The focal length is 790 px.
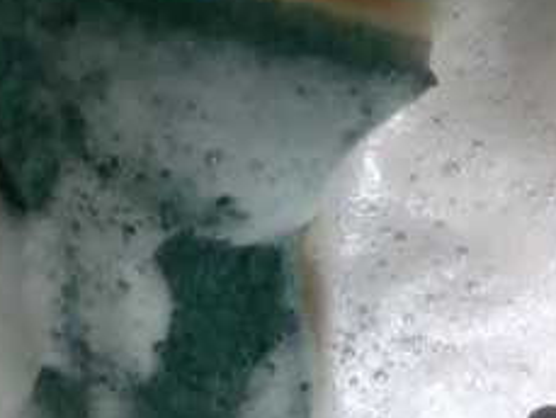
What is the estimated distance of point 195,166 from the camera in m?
0.144

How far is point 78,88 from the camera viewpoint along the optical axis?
0.462 ft

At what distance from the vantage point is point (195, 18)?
0.444 ft

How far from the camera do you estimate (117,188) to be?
5.81 inches

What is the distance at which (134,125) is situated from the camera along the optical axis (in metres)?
0.142

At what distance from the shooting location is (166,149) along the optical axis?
0.470ft
